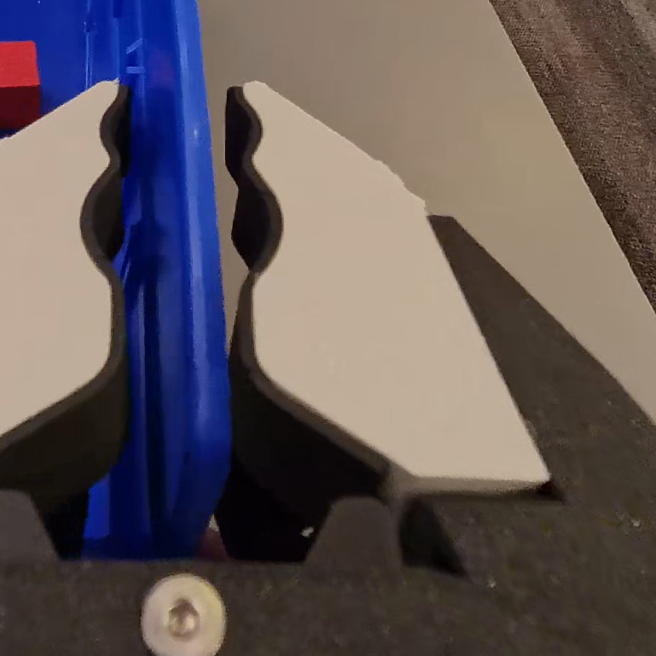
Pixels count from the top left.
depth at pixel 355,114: 25.6 cm
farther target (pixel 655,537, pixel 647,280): Pixel 647,280
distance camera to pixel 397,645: 5.8 cm
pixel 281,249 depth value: 8.8 cm
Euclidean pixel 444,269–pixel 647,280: 131.4 cm
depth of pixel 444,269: 9.1 cm
